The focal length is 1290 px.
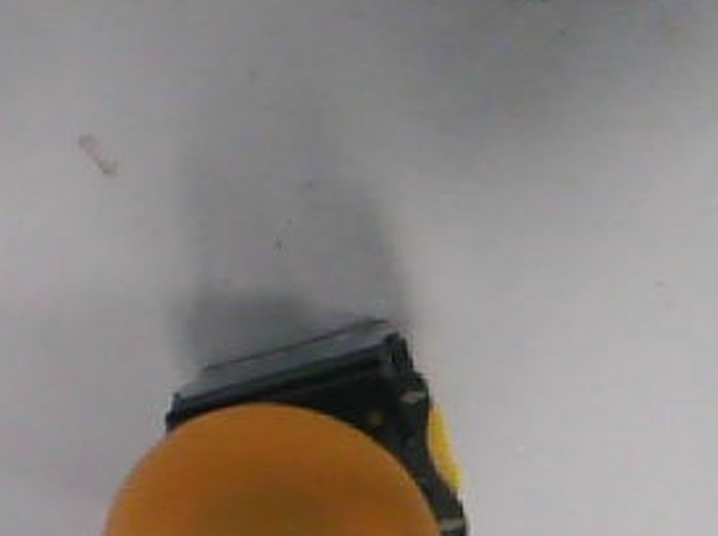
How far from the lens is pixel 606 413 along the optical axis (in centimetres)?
21.5

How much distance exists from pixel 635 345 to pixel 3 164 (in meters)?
0.11

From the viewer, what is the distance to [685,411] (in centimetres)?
21.4

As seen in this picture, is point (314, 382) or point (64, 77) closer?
point (314, 382)

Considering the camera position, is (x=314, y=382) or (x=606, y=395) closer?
(x=314, y=382)

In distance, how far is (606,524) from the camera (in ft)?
0.71

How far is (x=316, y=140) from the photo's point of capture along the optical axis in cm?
21.3

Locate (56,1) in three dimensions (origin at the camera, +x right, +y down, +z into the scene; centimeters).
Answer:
(-5.0, -4.5, 21.3)

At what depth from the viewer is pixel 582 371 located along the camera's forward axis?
0.703 ft

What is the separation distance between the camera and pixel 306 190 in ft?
0.70

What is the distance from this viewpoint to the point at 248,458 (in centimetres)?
14.0

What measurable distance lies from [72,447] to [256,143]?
0.06 m

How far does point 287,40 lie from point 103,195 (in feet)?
0.13

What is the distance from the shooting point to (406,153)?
0.21 m

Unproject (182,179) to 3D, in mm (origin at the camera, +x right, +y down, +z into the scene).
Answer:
(-29, -15, 215)

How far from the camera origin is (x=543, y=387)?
215 millimetres

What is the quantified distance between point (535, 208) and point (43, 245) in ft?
0.27

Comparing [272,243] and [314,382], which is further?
[272,243]

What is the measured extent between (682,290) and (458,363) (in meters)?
0.04

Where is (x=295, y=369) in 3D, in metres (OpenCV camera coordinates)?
(-0.009, 0.015, 0.189)

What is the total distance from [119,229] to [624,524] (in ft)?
0.32
